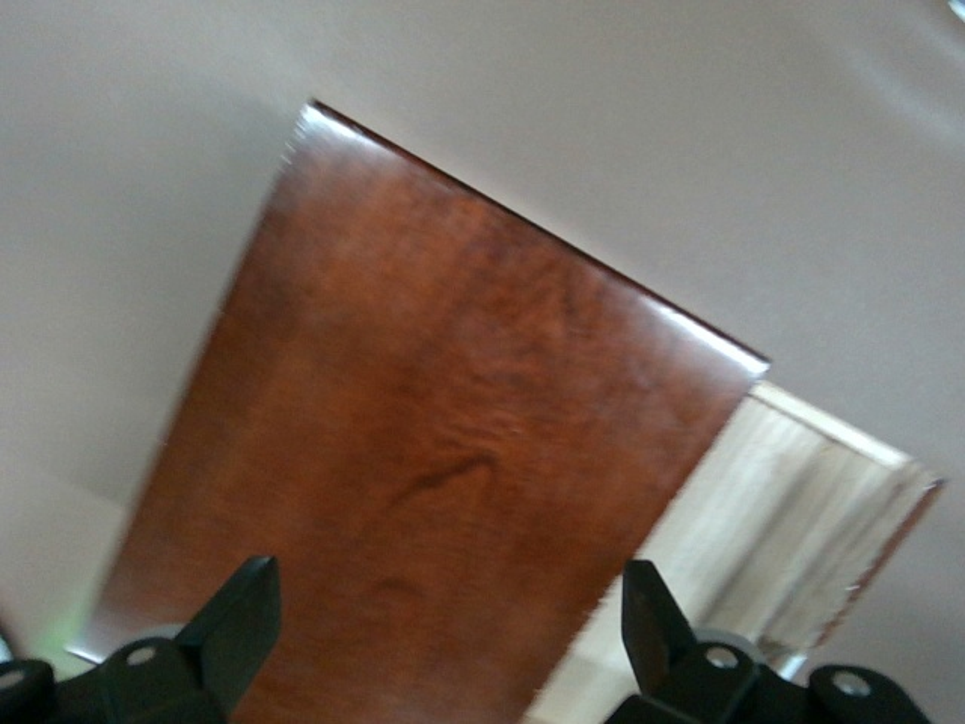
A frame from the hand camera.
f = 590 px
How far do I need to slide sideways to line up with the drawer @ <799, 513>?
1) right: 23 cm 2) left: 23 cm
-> 1
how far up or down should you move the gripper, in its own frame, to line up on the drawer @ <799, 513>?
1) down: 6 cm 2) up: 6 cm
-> 1
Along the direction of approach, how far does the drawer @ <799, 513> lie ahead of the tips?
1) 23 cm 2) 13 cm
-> 1
